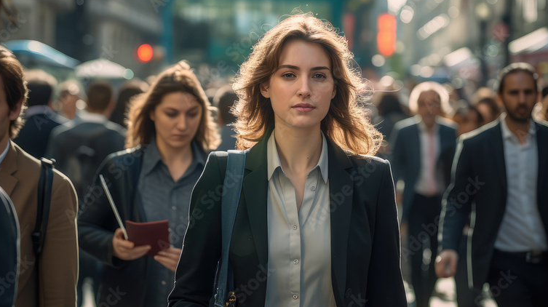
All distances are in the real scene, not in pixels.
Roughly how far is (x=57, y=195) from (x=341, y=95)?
123cm

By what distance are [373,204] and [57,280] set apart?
1287 millimetres

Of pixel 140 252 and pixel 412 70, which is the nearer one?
pixel 140 252

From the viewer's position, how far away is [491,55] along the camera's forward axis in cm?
4682

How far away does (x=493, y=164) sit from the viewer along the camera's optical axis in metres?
4.85

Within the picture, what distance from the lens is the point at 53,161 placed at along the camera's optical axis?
3.19m

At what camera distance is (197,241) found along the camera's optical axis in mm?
2559

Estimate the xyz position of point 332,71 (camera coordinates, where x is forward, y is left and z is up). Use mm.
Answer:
(2760, -219, 305)

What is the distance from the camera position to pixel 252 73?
2.83 m

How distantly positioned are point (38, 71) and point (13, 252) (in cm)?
569

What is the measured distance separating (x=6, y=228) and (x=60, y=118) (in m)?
5.69

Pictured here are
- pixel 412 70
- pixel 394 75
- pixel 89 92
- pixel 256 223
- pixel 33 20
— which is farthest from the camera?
pixel 394 75

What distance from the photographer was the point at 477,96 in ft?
33.5

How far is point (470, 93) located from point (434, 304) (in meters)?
16.0

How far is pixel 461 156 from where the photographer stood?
5.13 meters

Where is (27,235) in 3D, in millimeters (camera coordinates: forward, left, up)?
(2912, 978, -324)

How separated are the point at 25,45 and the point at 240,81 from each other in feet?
43.5

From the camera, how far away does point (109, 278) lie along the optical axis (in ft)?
13.1

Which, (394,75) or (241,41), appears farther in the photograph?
(394,75)

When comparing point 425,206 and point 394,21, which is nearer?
point 425,206

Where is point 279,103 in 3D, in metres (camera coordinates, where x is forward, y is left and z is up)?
(2.68, -0.02, 0.18)

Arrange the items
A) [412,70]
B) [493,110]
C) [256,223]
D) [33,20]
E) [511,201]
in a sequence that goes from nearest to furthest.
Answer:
[256,223] → [511,201] → [493,110] → [33,20] → [412,70]

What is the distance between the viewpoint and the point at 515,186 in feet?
15.8
